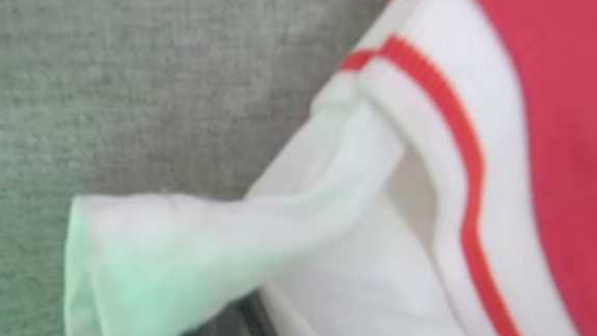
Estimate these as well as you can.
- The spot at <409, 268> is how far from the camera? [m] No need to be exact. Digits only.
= 0.11
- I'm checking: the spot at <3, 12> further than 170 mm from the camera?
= no
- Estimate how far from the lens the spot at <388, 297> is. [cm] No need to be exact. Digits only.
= 11
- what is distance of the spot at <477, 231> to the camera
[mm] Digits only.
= 110
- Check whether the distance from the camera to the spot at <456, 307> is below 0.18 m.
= yes
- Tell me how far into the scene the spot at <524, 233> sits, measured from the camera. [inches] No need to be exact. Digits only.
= 4
